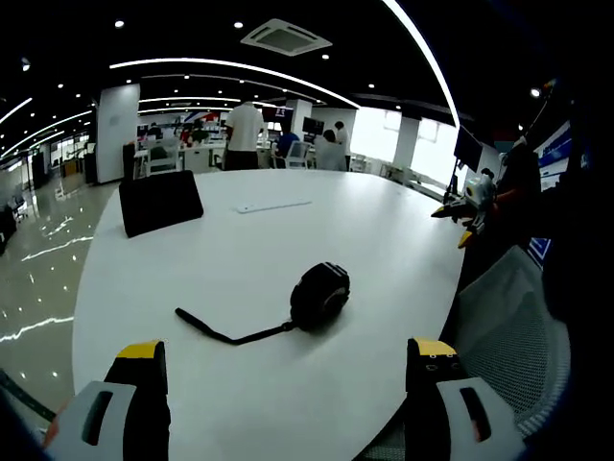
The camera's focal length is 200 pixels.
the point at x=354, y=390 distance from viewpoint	19 centimetres
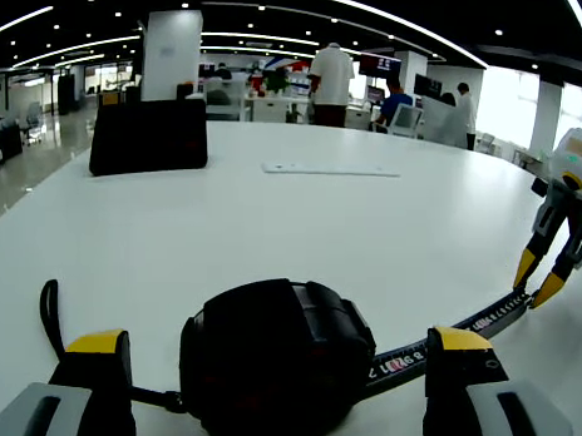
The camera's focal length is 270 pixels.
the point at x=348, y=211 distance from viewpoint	36 centimetres
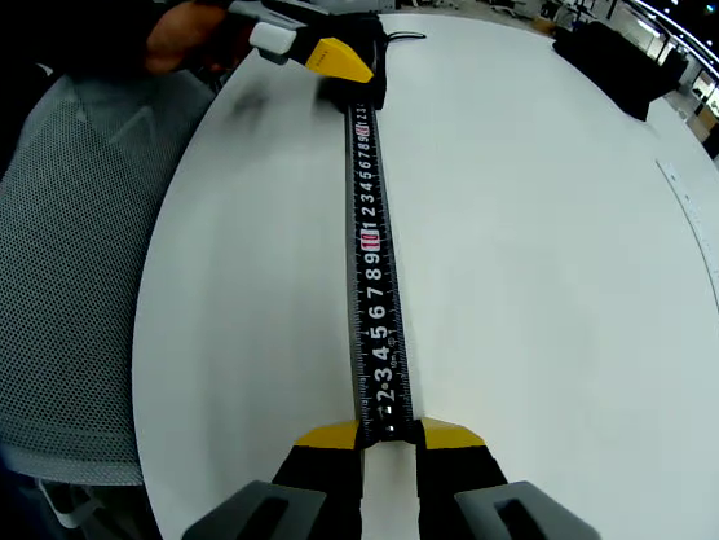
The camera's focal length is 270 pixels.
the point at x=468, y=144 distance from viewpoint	19 centimetres
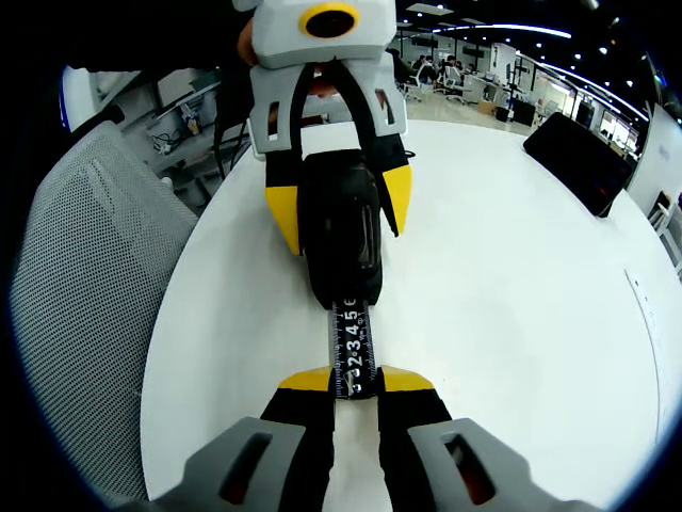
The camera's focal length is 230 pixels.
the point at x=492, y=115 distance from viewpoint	305 centimetres
